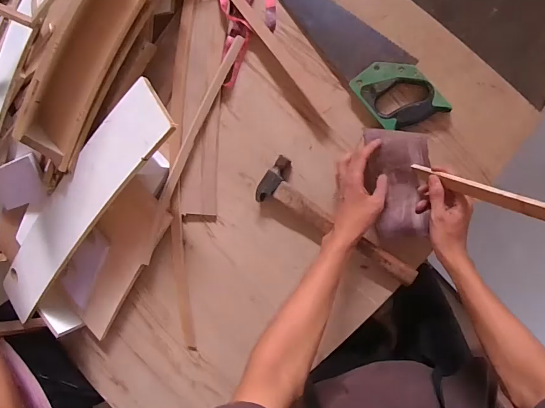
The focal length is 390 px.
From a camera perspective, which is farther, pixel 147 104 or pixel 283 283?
pixel 283 283

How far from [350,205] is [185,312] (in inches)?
16.91

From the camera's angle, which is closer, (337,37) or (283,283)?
(337,37)

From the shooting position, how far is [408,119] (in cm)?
60.4

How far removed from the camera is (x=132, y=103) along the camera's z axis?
2.053 feet

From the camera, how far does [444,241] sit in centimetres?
51.9

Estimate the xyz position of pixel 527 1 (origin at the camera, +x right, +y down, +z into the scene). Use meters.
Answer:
(1.000, -0.811, 1.155)

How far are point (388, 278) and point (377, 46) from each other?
41.1 cm

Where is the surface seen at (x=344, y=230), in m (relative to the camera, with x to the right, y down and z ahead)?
(0.103, 0.038, 0.558)

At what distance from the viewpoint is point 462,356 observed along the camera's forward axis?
57.1 cm

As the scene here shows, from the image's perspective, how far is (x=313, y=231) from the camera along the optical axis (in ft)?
2.23

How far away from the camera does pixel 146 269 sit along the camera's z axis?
77.9 cm

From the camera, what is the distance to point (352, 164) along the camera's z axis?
0.60m

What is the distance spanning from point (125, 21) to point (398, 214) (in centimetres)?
58.5

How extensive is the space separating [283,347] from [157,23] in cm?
64.9

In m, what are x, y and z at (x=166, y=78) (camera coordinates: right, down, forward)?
(-0.225, -0.235, 0.734)

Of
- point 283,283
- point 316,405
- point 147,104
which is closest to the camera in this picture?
point 316,405

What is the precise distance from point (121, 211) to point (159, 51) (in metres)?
0.33

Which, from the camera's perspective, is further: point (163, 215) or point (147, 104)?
point (163, 215)

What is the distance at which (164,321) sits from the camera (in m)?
0.78

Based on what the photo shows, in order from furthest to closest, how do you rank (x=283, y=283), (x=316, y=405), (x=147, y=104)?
(x=283, y=283)
(x=147, y=104)
(x=316, y=405)

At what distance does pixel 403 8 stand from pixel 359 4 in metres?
0.08

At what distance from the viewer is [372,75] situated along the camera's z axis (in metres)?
0.62
